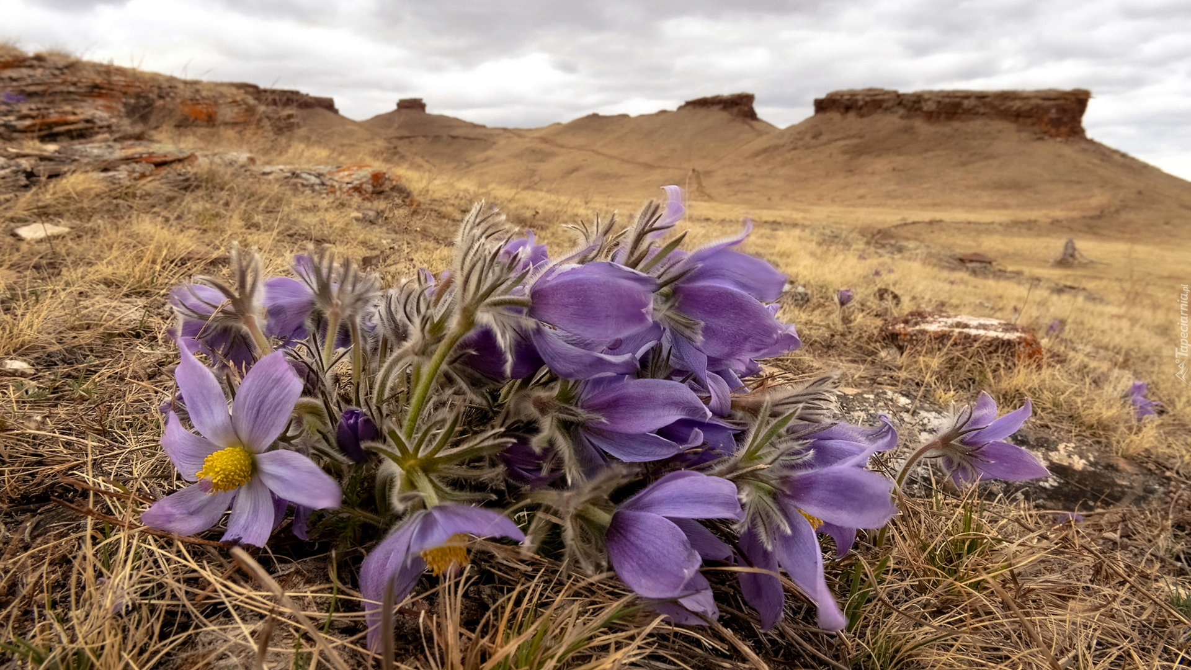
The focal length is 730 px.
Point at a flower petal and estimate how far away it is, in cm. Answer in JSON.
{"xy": [388, 572], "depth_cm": 19.8}
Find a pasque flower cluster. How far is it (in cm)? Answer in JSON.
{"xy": [536, 415], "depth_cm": 21.9}
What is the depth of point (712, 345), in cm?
22.2
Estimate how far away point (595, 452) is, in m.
0.22
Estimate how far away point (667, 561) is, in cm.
19.4
